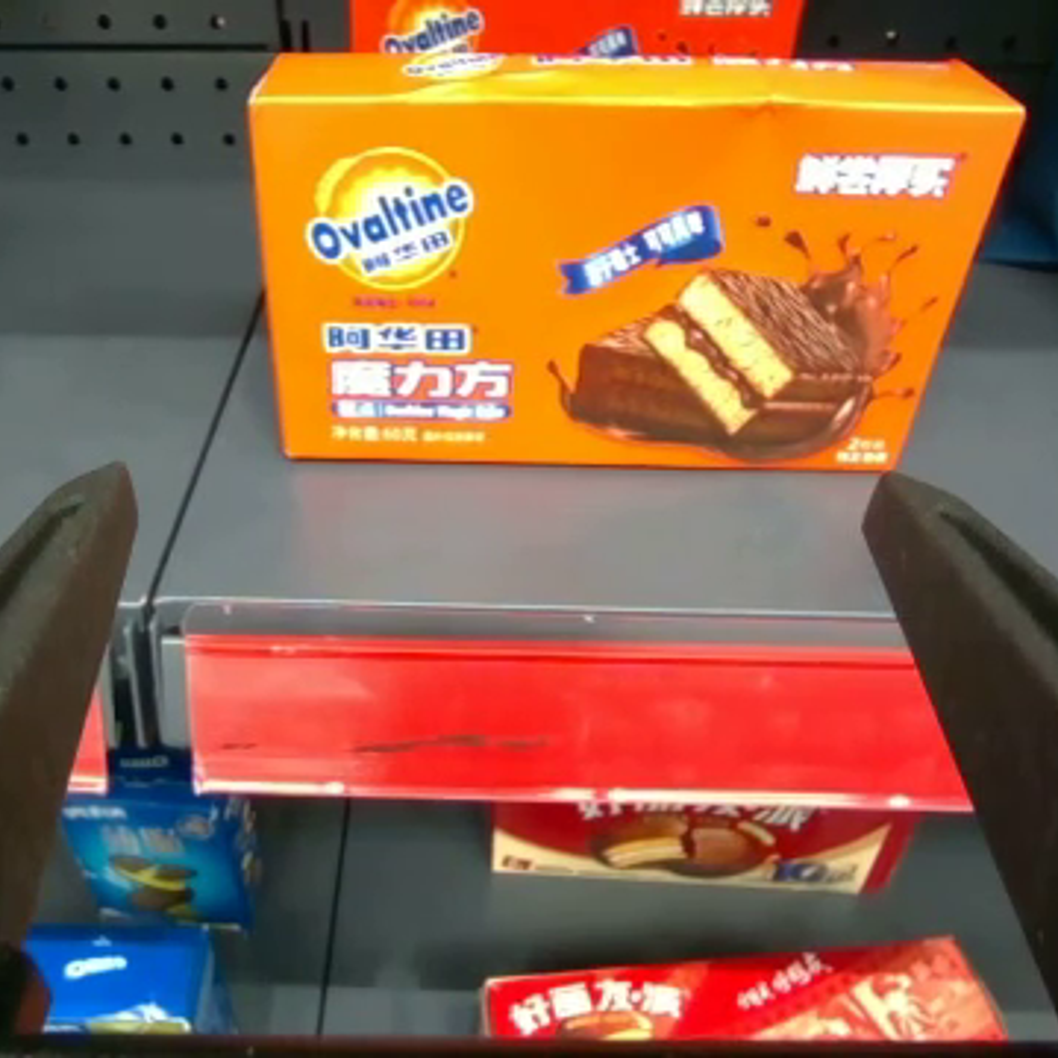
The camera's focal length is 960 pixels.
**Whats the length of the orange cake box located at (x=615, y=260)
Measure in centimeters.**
About 17.5 cm, I think.

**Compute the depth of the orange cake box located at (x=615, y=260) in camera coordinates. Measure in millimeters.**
239 mm.

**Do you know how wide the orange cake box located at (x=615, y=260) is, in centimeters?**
10.4 cm or so.

